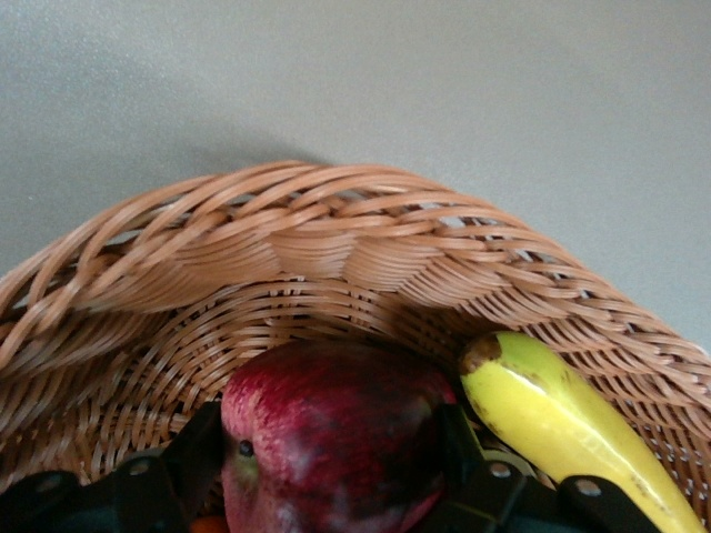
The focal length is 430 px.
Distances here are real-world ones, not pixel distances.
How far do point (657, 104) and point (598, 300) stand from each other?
0.119 m

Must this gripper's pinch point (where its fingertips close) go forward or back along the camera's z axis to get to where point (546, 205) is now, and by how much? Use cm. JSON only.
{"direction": "forward", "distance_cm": 2.8}

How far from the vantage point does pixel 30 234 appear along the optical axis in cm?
15.3

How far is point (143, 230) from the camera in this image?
0.327ft

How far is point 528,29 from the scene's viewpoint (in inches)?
6.88

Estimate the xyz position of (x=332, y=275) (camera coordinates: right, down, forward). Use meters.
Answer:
(-0.009, 0.002, 0.155)

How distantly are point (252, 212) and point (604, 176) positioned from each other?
0.550 ft

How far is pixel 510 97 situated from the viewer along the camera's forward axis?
179mm

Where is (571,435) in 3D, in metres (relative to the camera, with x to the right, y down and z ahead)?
(0.074, 0.057, 0.149)

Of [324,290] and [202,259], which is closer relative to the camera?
[202,259]

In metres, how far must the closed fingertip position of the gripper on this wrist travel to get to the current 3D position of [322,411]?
0.050

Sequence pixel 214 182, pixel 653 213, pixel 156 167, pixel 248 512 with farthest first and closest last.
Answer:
pixel 653 213 > pixel 156 167 > pixel 248 512 > pixel 214 182

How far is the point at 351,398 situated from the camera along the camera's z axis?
0.408 ft

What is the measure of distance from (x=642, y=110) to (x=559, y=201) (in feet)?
0.184

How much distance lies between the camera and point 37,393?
124 mm

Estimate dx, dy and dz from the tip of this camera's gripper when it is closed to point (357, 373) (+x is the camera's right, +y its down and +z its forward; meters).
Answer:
(0.010, -0.031, -0.032)

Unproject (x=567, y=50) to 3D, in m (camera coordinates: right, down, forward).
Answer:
(0.088, -0.093, 0.180)

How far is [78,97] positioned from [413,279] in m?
0.132

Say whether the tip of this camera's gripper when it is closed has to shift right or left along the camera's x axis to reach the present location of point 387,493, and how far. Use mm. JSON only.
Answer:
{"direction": "right", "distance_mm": 18}

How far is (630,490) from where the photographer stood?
15.8 centimetres

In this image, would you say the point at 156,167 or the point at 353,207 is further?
the point at 156,167

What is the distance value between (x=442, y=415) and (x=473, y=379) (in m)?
0.016

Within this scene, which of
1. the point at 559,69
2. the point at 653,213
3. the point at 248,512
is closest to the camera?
the point at 248,512

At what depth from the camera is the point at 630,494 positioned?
159 mm

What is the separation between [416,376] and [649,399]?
0.324 ft

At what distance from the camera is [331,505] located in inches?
4.42

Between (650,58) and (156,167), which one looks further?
(650,58)
